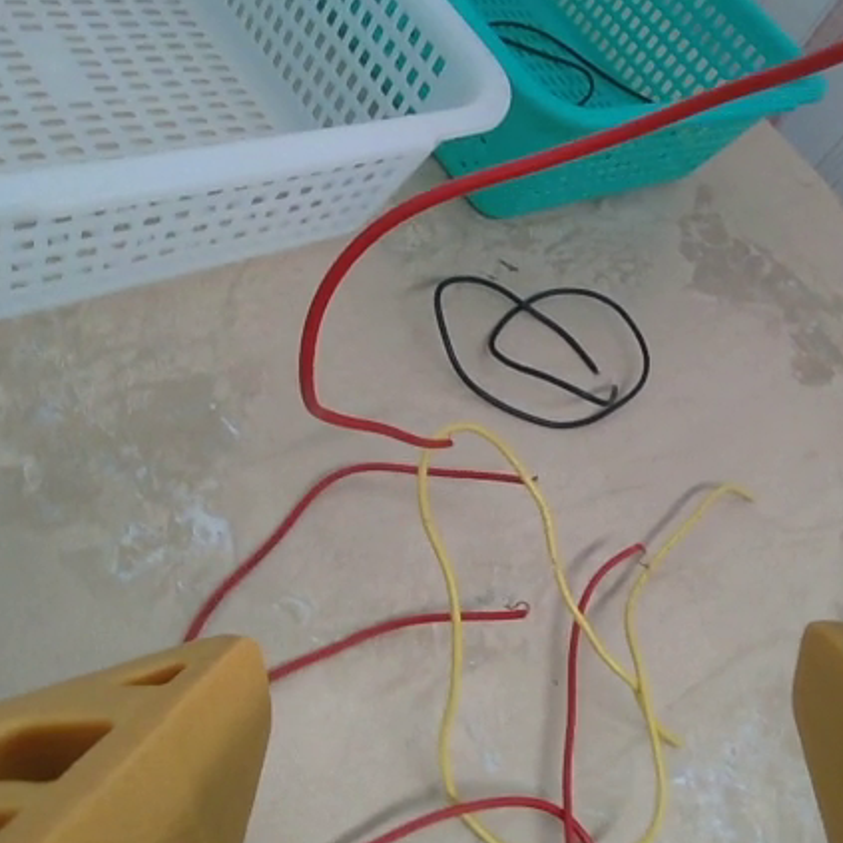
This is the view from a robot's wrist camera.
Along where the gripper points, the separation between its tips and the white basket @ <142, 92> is 337 millimeters.
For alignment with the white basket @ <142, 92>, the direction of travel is left.
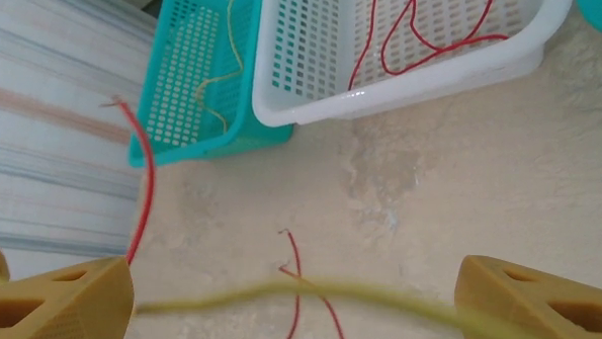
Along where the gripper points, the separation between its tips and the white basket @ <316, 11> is 401 millimeters.
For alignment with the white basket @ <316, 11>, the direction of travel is right.
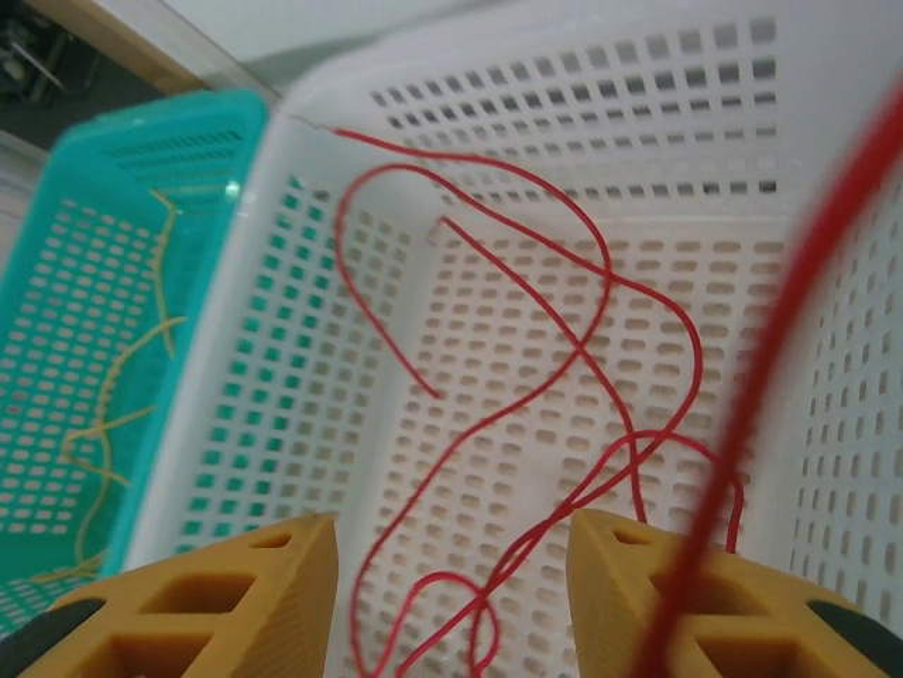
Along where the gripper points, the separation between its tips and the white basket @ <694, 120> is 153 millimeters.
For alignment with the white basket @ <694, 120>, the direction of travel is right.
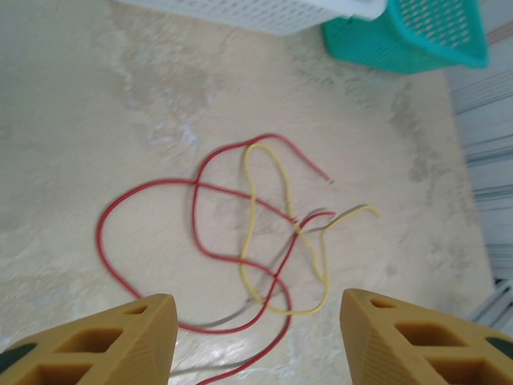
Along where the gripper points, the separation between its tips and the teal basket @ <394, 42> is 296 millimeters.
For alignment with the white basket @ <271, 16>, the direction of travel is right.
